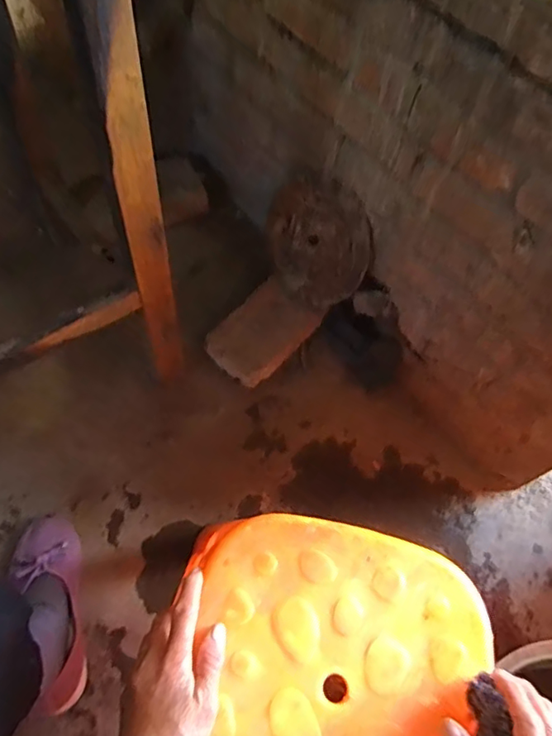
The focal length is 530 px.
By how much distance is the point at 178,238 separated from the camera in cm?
98.4

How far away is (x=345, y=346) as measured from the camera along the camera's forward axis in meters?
0.859

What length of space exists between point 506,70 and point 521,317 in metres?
0.257

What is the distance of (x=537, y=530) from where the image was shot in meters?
0.769

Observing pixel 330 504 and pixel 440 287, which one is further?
pixel 330 504

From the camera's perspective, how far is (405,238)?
69.8cm

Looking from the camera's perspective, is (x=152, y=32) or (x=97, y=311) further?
(x=152, y=32)

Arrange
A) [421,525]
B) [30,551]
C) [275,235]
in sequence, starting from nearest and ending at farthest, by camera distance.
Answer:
[30,551]
[421,525]
[275,235]

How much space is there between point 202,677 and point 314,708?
90mm

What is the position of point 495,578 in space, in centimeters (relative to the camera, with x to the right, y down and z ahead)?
(30.0, 28.8, 72.6)

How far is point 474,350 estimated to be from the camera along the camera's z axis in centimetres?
69.6

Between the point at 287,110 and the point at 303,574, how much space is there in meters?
0.625

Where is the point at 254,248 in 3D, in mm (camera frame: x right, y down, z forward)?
(-39, -221, 981)

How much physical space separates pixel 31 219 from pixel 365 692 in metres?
0.862

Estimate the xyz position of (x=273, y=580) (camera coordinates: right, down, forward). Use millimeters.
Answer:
(-2, 176, 441)

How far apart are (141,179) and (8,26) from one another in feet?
1.199

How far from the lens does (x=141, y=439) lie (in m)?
0.785

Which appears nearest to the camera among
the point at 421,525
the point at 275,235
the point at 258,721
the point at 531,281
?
the point at 258,721

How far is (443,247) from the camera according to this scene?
65.3 cm

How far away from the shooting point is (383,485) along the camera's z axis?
2.582 feet

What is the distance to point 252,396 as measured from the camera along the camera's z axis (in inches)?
32.62

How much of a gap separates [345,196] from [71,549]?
23.14 inches

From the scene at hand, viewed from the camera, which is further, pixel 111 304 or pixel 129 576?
pixel 129 576
